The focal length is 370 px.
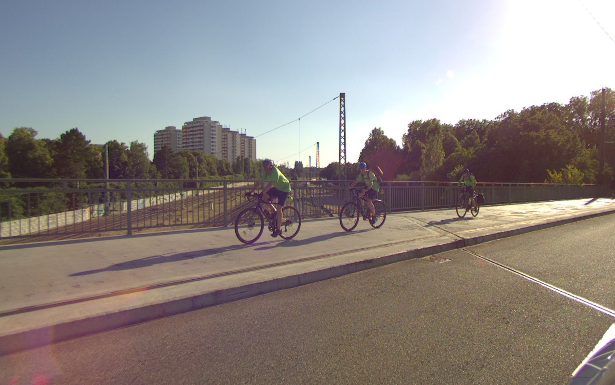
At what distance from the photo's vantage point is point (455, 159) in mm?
68809

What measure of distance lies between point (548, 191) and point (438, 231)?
72.3 ft

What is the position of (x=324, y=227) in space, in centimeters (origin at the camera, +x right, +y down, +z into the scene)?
(45, 87, 990)

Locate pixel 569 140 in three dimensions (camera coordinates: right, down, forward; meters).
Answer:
(29.05, -5.60, 42.21)

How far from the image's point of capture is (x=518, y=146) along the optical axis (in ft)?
148

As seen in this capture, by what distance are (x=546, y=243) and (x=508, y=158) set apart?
40088mm

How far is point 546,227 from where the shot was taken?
12534 millimetres

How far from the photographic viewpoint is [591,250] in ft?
27.6

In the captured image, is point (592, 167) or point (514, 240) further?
point (592, 167)

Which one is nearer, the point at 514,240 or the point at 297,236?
the point at 297,236

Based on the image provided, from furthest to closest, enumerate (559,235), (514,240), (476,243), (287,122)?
(287,122) > (559,235) > (514,240) > (476,243)

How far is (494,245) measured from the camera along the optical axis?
8.87 meters

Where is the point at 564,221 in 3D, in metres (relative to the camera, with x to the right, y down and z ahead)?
(9.29, 0.99, 13.86)

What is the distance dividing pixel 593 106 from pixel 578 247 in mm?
77192

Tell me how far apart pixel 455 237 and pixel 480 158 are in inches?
1686

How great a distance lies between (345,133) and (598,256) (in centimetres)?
2105

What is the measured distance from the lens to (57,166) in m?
74.1

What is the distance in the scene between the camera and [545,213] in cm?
1508

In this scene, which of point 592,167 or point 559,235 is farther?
point 592,167

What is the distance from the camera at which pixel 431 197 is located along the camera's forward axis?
1658cm

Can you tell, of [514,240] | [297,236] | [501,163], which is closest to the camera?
[297,236]

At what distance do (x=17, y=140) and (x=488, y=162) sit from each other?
81.3 meters

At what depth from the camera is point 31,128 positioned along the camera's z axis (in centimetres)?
7294
